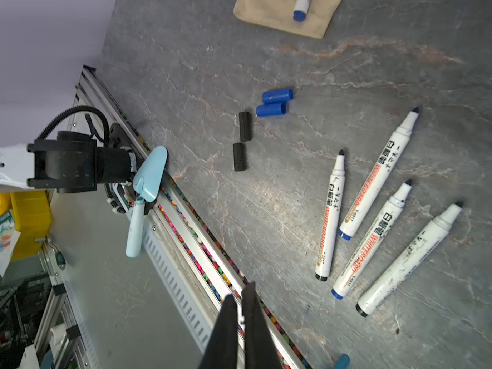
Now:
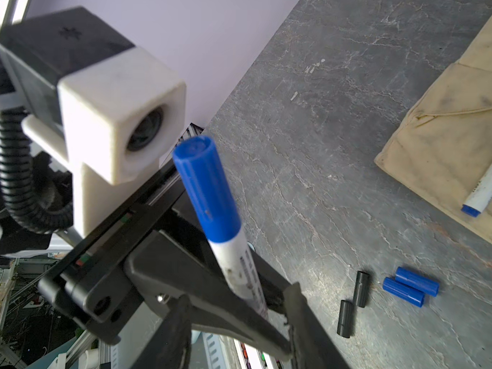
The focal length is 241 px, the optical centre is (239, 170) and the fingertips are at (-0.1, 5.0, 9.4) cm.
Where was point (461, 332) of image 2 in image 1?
[310, 117]
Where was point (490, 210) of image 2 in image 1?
[312, 9]
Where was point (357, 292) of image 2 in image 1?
[241, 131]
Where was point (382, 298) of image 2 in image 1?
[260, 126]
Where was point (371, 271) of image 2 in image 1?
[249, 110]
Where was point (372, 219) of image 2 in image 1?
[243, 67]
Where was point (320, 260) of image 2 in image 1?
[215, 124]
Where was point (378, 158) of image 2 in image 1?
[236, 10]
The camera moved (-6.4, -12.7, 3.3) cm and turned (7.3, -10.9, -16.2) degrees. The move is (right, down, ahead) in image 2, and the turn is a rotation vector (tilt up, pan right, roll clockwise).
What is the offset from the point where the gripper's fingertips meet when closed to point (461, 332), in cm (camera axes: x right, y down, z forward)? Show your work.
Same point in image 1: (310, 117)
Lens distortion: small, but non-square pixels can throw off triangulation
Depth by eye ≈ 21.4 cm
Right of the camera ≈ 19.7 cm
Down from the camera ≈ 13.6 cm
From the fingertips = (right, down, depth) − fingertips = (19.7, 13.6, 21.4) − (-0.1, 5.0, 9.4) = (19.8, 8.6, 12.0) cm
Between the fingers? no
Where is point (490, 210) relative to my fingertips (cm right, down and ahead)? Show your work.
Same point in image 1: (312, 9)
Lens distortion: small, but non-square pixels can throw off triangulation
Depth by eye ≈ 21.6 cm
Right of the camera ≈ 22.5 cm
Down from the camera ≈ 3.3 cm
From the fingertips = (right, down, depth) − fingertips = (22.5, 3.3, 21.6) − (-0.1, 5.0, 9.4) = (22.6, -1.7, 12.2) cm
Between the fingers? no
